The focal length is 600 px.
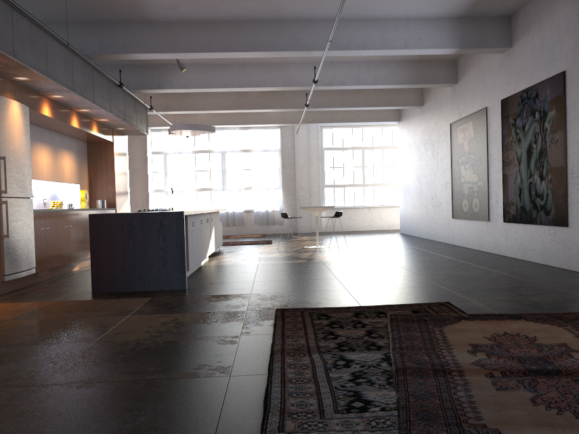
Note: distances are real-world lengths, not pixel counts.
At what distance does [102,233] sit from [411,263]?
4771 millimetres

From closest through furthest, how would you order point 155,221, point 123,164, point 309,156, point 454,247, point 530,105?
point 155,221 < point 530,105 < point 454,247 < point 123,164 < point 309,156

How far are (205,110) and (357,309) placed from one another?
10.9 metres

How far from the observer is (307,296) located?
21.3 feet

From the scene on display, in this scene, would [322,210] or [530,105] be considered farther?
[322,210]

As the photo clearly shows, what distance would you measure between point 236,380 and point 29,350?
1.85 m

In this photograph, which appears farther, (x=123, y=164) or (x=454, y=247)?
(x=123, y=164)

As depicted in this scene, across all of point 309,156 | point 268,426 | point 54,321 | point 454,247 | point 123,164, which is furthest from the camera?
point 309,156

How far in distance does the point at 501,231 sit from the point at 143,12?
6.93 meters

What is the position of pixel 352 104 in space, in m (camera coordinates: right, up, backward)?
(1.63, 2.91, -15.52)

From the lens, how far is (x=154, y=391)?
3292 millimetres

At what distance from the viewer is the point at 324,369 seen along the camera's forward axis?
3.54 metres

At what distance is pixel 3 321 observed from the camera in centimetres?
564

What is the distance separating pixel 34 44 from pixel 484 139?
7.73 m

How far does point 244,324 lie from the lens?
5.07 metres

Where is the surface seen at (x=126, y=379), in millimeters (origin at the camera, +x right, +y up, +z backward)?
(-954, -956, -3551)

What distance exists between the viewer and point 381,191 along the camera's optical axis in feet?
70.5

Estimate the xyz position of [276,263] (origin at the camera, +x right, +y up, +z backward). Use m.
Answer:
(-0.22, -0.80, -10.26)

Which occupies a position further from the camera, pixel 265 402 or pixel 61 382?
pixel 61 382

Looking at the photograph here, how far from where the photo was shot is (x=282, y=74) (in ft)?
41.3

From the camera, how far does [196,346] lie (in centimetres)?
433

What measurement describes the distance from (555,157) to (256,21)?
503 centimetres

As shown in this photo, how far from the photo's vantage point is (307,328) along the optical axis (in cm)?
473
